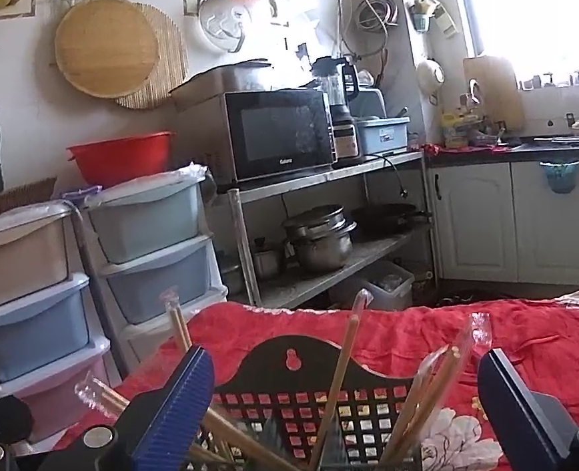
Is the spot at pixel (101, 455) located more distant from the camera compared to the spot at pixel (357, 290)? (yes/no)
no

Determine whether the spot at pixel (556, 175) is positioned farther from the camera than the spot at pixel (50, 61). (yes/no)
yes

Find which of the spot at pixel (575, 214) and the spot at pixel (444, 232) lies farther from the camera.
the spot at pixel (444, 232)

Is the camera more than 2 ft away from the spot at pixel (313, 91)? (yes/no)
yes

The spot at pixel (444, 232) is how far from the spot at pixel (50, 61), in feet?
approx. 6.1 ft

